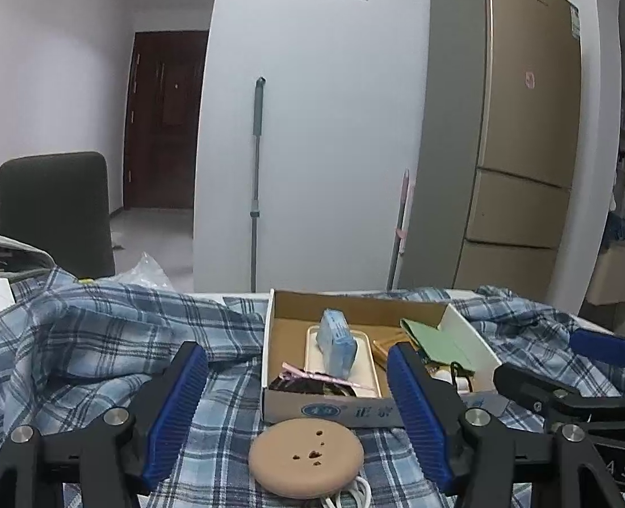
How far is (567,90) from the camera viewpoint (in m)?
0.96

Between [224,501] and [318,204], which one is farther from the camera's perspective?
[318,204]

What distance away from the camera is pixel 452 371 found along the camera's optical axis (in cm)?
29.2

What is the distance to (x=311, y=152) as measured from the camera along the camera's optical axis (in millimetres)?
1379

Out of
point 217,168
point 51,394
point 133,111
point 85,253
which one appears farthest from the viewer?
point 133,111

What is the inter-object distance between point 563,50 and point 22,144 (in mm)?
2843

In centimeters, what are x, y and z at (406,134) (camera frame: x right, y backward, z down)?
(41.2, -142.4, -52.0)

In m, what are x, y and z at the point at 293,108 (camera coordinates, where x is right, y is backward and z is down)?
(-0.071, -1.311, -0.583)

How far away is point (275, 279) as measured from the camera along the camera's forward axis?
1516 mm

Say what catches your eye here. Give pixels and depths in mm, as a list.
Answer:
- tan round disc [306, 458]: 206 mm
- open cardboard box [326, 410]: 256 mm
- blue plaid shirt [31, 373]: 182 mm

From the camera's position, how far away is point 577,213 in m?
1.26

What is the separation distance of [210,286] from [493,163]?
1.22 meters

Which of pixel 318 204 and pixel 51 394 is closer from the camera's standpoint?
pixel 51 394

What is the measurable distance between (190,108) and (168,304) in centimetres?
378.7

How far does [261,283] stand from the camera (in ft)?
4.95

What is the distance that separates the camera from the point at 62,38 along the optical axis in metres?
1.68

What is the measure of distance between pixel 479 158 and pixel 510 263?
415mm

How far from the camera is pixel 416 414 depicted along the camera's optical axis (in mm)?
91
